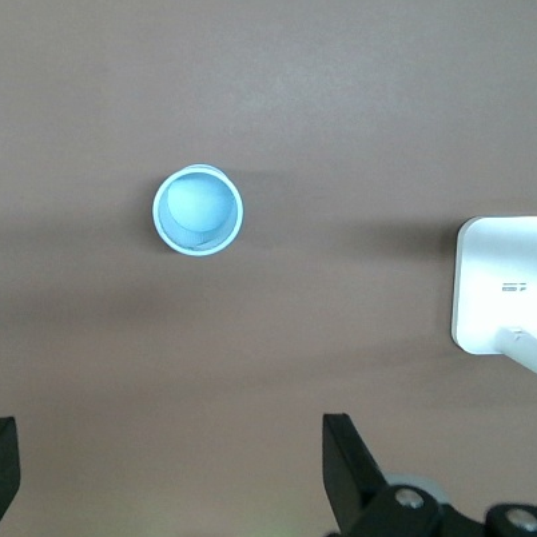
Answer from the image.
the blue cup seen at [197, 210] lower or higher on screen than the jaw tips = higher
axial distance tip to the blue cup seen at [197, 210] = 45 centimeters
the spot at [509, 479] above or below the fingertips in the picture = below
